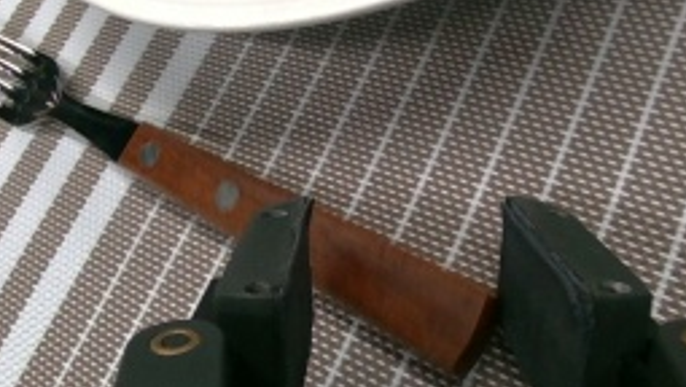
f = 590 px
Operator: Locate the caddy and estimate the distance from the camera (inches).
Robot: I can't see the caddy here.
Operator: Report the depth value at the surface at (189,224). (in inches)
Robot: The surface at (189,224) sits about 5.8 inches away.
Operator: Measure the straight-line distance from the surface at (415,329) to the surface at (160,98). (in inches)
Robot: Estimated: 4.2 inches.
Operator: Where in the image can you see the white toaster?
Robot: I don't see the white toaster anywhere in the frame.
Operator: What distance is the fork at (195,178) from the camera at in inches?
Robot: Maybe 5.6 inches.
